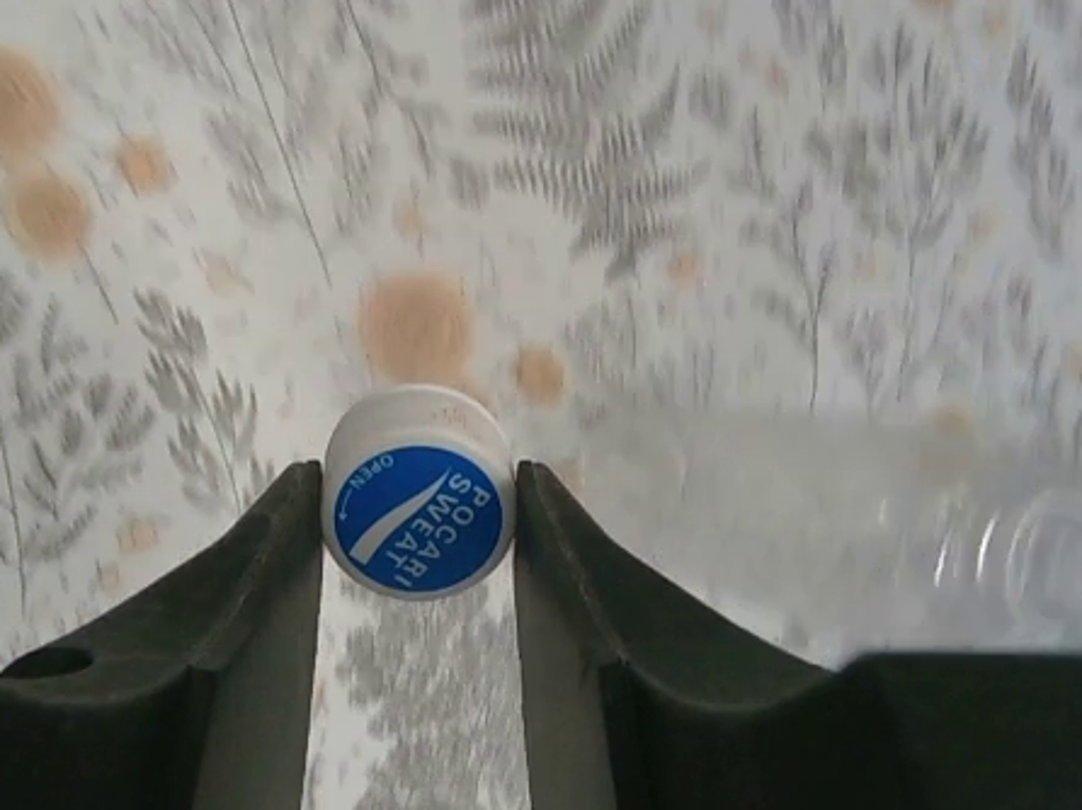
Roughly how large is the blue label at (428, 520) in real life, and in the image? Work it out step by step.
Physical size ≈ 2.4 cm
Endpoints: (336, 520), (503, 520)
Size in the image = 503 − 336 = 167 px
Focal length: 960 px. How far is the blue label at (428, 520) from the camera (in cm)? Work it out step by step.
Depth = focal length × physical size ÷ size in the image = 960 × 2.4 ÷ 167 = 13.8 cm
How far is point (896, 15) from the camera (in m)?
0.433
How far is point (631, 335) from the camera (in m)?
0.399
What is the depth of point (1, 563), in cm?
33.5
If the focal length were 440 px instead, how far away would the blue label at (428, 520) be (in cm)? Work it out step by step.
Depth = focal length × physical size ÷ size in the image = 440 × 2.4 ÷ 167 = 6.3 cm
